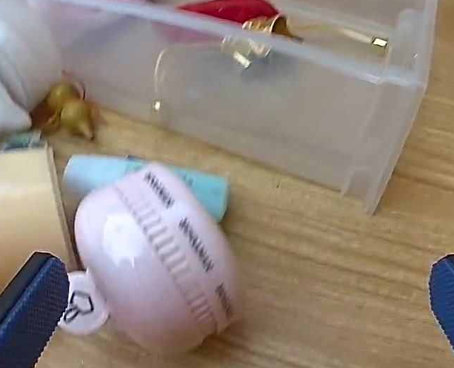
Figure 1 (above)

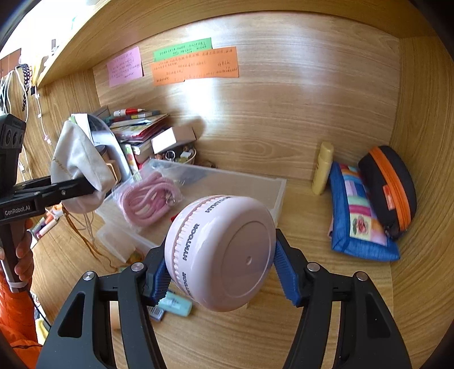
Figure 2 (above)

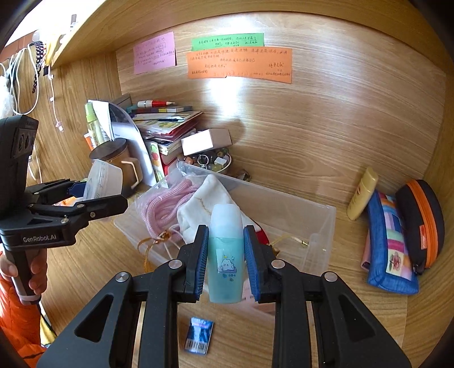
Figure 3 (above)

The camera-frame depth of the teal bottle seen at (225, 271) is 10 cm.
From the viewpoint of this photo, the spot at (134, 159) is 30 cm away.
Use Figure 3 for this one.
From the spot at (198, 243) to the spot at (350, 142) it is 30 cm.
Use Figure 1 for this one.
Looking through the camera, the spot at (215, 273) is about 12 cm away.
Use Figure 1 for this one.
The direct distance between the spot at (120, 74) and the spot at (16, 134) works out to 6 cm.
